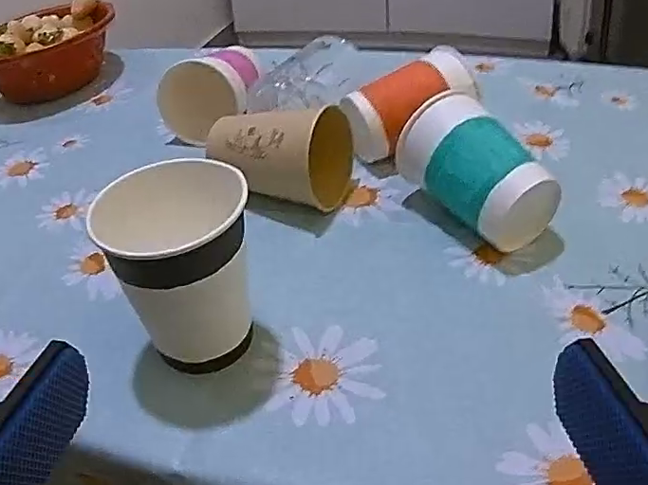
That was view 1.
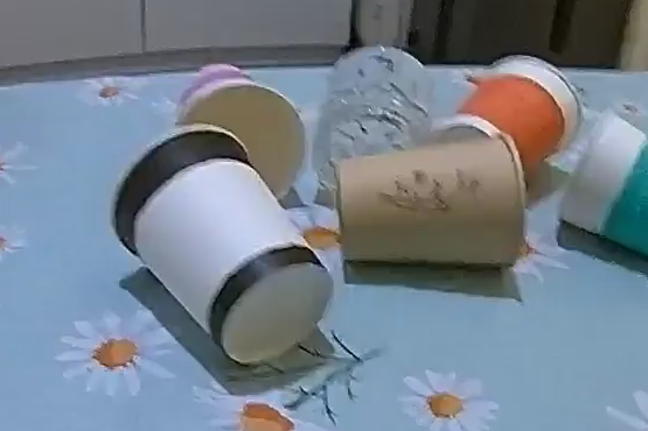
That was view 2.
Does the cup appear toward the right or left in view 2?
Left.

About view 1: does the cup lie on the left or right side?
Left.

